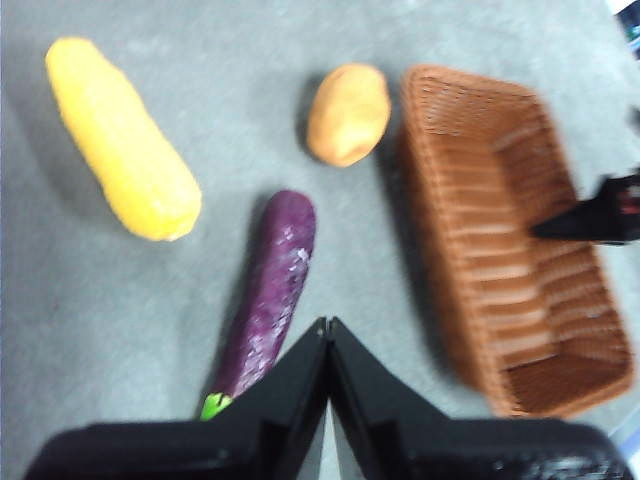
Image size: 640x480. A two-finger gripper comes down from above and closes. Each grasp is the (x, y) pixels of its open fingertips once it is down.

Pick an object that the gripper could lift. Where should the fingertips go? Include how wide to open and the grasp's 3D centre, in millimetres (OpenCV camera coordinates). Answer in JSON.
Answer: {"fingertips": [[223, 284], [302, 311]], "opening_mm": 57, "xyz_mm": [-41, 38, 298]}

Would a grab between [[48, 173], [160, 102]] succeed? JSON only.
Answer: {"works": true}

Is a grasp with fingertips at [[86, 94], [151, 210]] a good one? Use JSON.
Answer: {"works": false, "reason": "too_narrow"}

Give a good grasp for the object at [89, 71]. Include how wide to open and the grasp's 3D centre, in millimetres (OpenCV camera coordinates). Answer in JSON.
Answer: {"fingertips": [[61, 162], [162, 132]], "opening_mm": 63, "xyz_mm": [-130, -58, 281]}

